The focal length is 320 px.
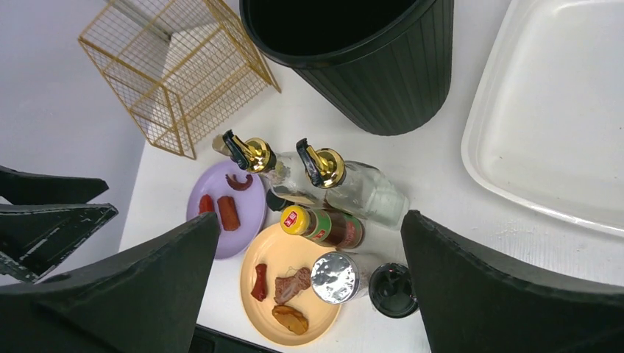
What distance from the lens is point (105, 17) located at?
0.788 m

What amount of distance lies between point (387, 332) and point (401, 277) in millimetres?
148

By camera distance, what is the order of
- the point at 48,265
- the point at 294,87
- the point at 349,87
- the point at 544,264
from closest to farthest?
the point at 48,265, the point at 349,87, the point at 544,264, the point at 294,87

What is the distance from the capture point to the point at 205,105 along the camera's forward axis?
29.34 inches

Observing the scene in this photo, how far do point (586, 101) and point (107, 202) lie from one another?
93.8 centimetres

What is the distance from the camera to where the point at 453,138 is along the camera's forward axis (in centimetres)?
48.5

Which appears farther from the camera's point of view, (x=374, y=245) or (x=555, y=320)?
(x=374, y=245)

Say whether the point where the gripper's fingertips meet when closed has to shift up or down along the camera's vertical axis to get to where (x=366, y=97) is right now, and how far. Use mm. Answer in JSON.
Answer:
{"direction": "up", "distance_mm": 115}

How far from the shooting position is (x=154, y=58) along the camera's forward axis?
88.5cm

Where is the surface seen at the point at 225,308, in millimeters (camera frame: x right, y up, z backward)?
(-165, -245, -599)

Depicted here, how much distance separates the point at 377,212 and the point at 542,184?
23.7cm

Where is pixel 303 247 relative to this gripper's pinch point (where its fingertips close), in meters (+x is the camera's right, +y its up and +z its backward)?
(-0.015, -0.100, -0.398)

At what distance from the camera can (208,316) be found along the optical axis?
613 mm

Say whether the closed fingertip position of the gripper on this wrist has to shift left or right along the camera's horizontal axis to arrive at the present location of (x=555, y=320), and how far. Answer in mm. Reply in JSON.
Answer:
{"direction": "right", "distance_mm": 45}

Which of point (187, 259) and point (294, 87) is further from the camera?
point (294, 87)

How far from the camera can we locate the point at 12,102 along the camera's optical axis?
0.622m

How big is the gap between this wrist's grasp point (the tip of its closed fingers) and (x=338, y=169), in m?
0.127

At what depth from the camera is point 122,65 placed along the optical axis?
800 mm

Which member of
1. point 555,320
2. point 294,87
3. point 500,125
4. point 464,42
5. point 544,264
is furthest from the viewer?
point 294,87

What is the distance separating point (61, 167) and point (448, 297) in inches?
32.76

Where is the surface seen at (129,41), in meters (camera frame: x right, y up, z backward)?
(-0.488, 0.368, -0.839)

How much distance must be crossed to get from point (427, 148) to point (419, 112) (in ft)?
0.228

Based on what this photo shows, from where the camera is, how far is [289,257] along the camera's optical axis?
1.821ft

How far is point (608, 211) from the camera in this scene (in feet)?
1.255

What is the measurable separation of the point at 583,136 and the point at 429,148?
192 mm

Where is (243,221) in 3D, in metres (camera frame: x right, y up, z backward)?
(-0.134, -0.082, -0.618)

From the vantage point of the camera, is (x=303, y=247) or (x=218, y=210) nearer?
(x=303, y=247)
